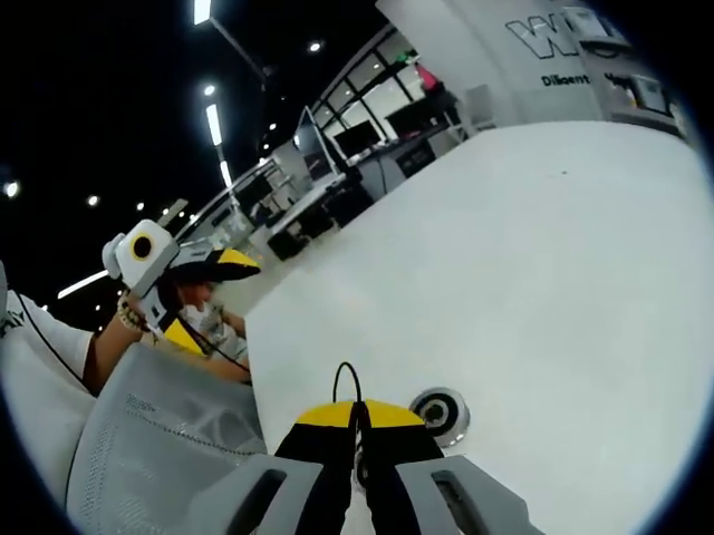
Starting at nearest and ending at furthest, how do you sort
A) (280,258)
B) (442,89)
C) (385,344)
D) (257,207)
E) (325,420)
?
(325,420) < (385,344) < (442,89) < (257,207) < (280,258)

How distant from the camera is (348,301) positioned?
1.064ft

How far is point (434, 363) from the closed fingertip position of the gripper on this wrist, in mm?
79

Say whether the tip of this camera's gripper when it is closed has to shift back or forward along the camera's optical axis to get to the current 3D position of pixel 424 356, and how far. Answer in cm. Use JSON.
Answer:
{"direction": "forward", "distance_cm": 6.6}

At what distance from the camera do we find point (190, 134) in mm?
2083

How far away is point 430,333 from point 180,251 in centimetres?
28.6

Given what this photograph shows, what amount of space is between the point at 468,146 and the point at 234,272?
2.713 ft

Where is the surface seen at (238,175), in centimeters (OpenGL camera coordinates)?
(-249.6, 221.7, -399.8)

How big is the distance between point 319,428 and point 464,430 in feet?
0.335

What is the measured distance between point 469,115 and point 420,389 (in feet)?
7.464

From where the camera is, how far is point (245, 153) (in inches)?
144.98

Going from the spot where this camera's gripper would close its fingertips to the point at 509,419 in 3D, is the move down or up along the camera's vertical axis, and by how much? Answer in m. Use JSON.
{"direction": "down", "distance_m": 0.026}

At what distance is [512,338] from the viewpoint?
15.3cm

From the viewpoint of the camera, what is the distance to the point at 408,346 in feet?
0.690

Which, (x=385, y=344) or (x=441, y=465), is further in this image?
(x=385, y=344)

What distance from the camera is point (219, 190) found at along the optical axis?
392.8 cm

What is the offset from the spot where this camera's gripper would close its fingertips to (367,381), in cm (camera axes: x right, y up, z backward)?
(0.3, -2.8, -7.7)

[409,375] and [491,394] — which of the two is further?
[409,375]

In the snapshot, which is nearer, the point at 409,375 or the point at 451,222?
the point at 409,375

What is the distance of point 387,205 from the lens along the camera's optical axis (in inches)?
22.37

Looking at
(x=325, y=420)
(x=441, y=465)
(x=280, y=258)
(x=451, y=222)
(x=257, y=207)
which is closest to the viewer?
(x=441, y=465)

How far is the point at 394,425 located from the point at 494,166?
547 millimetres

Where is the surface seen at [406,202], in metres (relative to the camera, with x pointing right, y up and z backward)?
(0.107, 0.186, -0.509)

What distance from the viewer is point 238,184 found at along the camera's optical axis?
13.276 feet

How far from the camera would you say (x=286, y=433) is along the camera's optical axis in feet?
0.646

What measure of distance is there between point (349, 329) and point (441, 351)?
0.401ft

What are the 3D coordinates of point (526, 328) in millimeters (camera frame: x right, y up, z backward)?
(132, -36, -151)
